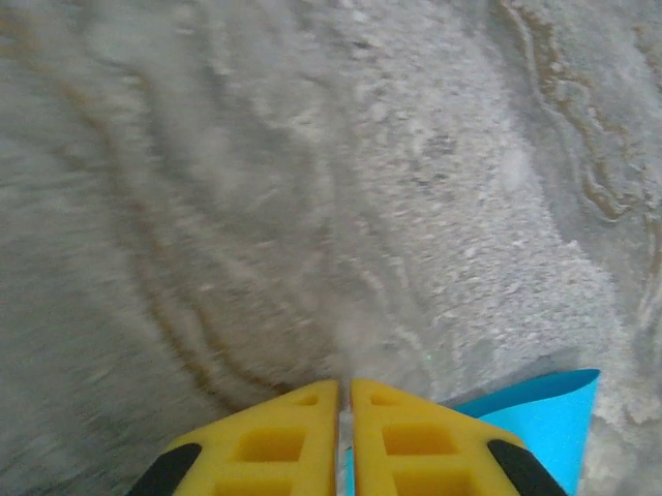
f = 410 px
Guess how far the spot at pixel x=223, y=22 is from the lens.
[a] 7.1cm [b] 14.1cm

a

How far away does the spot at pixel x=480, y=83 sit from the point where this was shot?
[a] 6.3cm [b] 16.5cm [c] 3.8cm [d] 10.2cm

d

Answer this for the image: the spot at pixel x=580, y=199 closer to the camera than the spot at pixel x=393, y=383?
[a] No [b] Yes

a

What's the depth to the spot at pixel x=416, y=305?
[a] 4.8cm [b] 22.2cm [c] 10.3cm

c

What's the depth of the spot at pixel x=464, y=118 in this frame?
[a] 10.1cm [b] 6.4cm [c] 4.1cm

a

What's the distance to the spot at pixel x=458, y=130 from the camera position?
[a] 16.7cm [b] 10.1cm [c] 6.1cm

b

